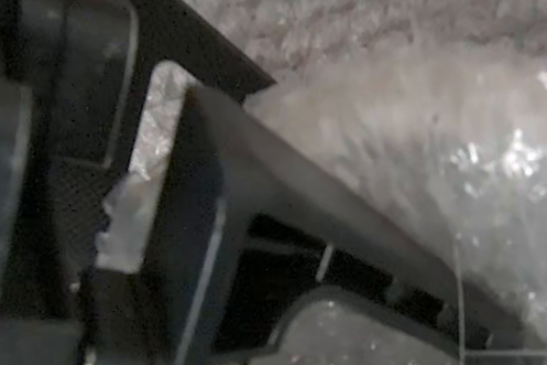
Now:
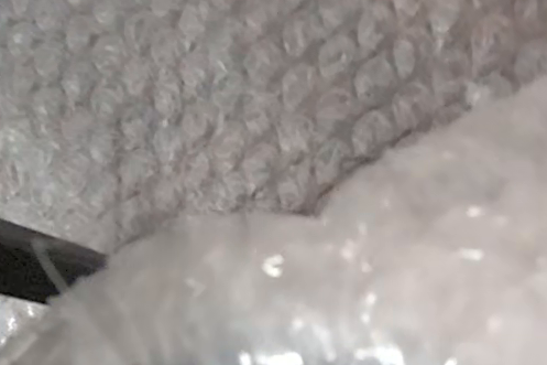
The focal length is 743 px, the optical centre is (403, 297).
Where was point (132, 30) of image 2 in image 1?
out of view
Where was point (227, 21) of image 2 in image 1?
out of view
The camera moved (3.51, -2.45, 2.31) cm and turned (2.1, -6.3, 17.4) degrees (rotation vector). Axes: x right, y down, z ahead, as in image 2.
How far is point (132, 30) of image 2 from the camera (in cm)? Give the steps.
In image 1: out of view, so can't triangulate
Depth by eye ≈ 18.4 cm
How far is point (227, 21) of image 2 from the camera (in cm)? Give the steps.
In image 1: out of view, so can't triangulate
Depth by eye ≈ 17.5 cm
